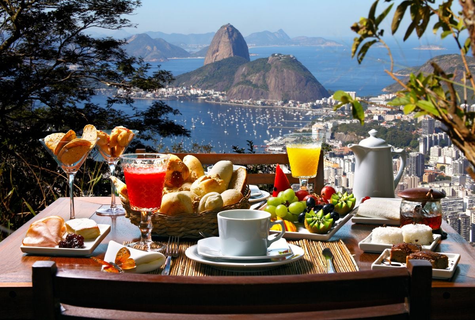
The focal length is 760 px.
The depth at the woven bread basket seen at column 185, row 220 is 4.9 feet.
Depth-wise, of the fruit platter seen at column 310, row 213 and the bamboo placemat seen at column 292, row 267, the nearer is the bamboo placemat.
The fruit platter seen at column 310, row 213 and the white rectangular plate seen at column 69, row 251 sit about 1.6 feet from each other.
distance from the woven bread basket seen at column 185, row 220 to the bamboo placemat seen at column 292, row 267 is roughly 0.9 feet
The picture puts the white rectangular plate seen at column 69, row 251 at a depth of 4.6 feet.
